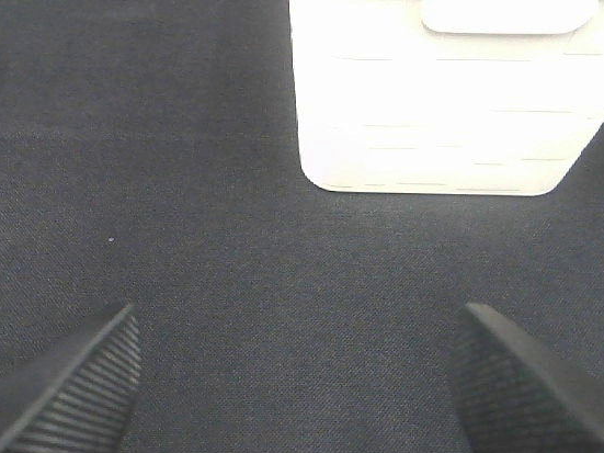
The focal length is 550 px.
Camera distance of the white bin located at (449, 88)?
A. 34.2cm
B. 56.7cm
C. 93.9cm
A

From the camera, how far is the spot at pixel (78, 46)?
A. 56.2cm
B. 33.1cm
A

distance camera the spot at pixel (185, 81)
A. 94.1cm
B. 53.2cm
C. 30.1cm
B

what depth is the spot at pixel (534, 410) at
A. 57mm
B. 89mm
B

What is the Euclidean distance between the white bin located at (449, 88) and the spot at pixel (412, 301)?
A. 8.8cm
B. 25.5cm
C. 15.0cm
C

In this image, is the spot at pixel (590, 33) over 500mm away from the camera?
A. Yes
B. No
B

